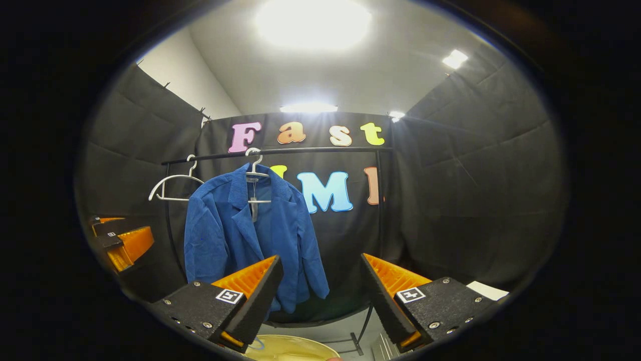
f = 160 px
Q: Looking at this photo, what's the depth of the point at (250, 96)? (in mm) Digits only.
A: 2095
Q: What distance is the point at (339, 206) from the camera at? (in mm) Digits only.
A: 999
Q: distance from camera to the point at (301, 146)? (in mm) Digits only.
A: 1143
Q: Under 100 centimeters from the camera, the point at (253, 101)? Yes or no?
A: No.
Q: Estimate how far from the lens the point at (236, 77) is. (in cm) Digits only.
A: 159.9
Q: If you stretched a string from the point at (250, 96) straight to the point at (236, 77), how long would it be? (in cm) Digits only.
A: 51.1
